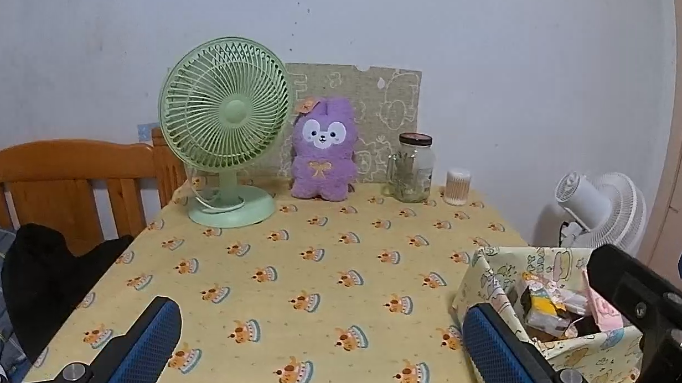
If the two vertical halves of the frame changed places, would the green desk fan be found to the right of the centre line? Yes.
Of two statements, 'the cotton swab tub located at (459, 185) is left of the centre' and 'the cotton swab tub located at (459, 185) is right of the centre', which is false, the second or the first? The first.
